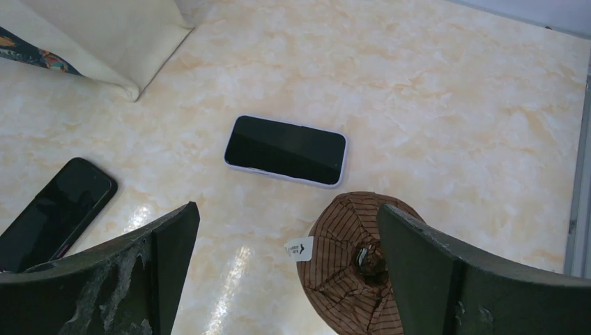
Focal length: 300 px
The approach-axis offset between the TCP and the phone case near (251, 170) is 163 millimeters.
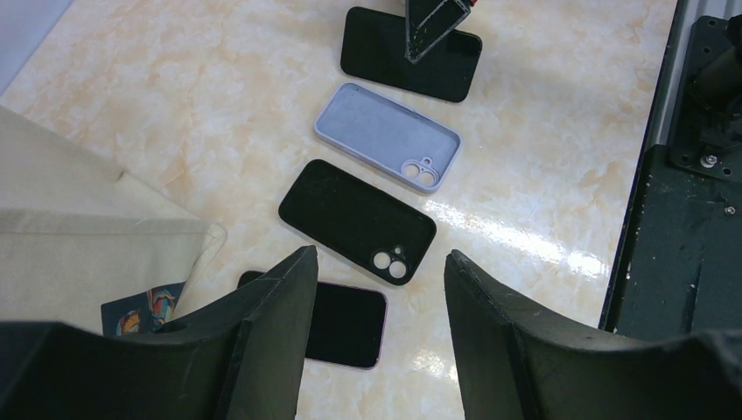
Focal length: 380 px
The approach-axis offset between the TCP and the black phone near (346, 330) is 59 millimeters.
